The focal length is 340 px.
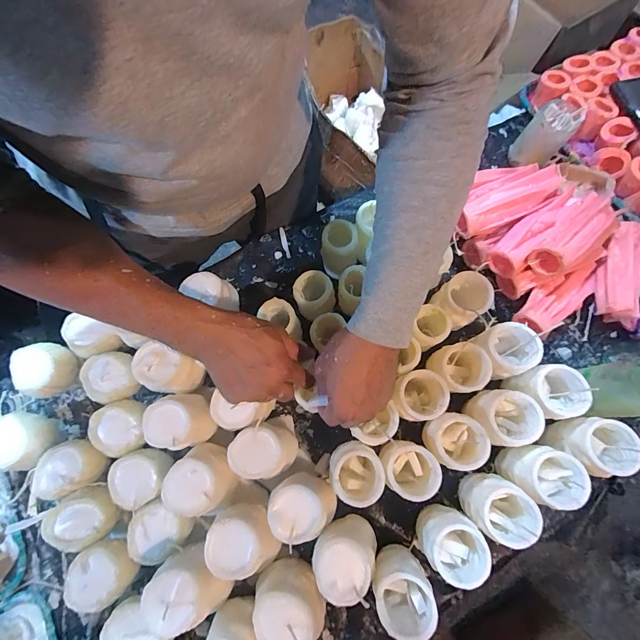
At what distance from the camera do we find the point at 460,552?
15.01 inches

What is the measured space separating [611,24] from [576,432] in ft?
4.100

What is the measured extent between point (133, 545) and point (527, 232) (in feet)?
2.145

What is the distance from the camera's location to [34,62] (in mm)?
173

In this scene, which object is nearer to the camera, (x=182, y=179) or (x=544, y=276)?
(x=182, y=179)

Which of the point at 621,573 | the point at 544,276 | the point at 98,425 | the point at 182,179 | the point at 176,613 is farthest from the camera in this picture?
the point at 621,573

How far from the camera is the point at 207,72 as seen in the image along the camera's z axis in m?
0.216

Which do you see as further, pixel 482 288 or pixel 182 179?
pixel 482 288

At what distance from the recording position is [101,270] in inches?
12.44

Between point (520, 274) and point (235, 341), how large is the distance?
436 millimetres

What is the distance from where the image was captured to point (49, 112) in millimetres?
200

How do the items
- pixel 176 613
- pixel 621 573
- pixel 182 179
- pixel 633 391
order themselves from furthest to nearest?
pixel 621 573, pixel 633 391, pixel 176 613, pixel 182 179

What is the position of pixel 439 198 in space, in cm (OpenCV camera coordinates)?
(10.6, -10.8, 30.5)

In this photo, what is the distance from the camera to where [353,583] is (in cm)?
36.1

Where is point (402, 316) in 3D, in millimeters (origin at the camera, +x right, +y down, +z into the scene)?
(79, -4, 329)

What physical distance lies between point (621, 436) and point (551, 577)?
0.989 metres

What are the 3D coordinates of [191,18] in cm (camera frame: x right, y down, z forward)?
(-6.8, -16.0, 18.3)

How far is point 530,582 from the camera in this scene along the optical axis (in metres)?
1.063

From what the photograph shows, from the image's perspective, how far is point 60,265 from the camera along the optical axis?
0.299 m

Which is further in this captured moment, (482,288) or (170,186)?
(482,288)

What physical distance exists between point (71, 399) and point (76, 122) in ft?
1.493

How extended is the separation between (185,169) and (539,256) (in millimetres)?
485

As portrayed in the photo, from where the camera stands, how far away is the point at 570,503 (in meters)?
0.377
